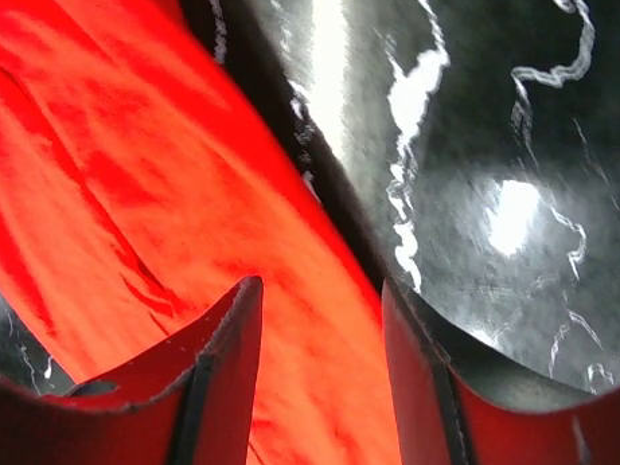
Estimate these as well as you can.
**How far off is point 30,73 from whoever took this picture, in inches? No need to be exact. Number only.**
8

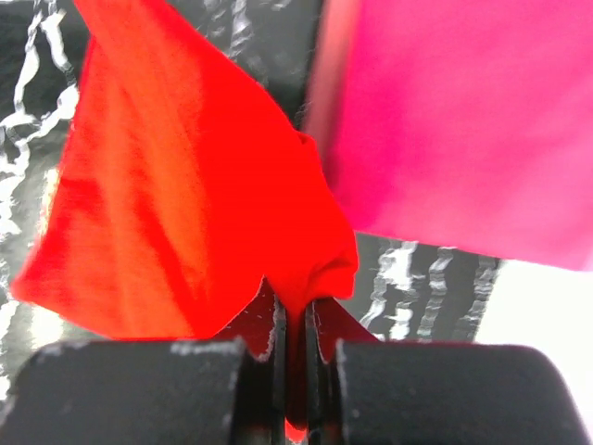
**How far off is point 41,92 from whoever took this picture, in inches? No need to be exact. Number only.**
9

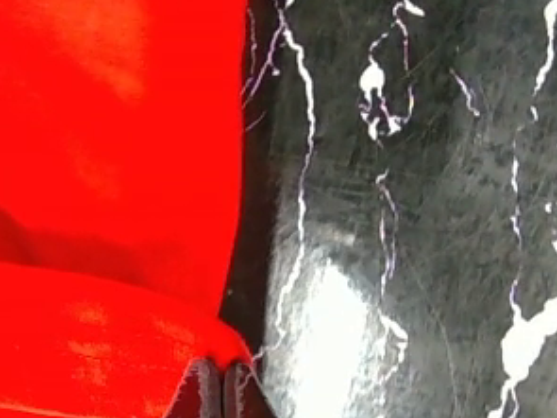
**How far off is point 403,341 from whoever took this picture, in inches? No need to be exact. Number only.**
8

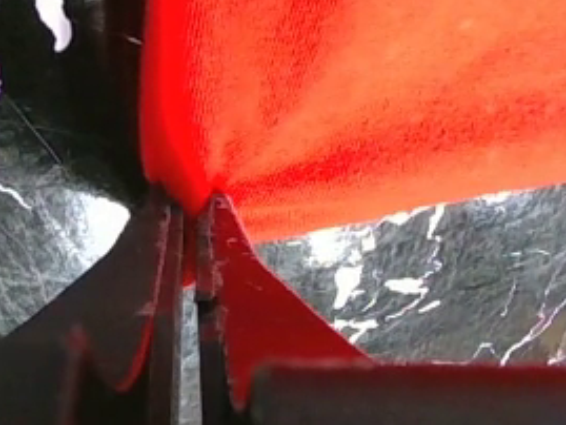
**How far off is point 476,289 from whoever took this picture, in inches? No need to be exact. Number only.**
9

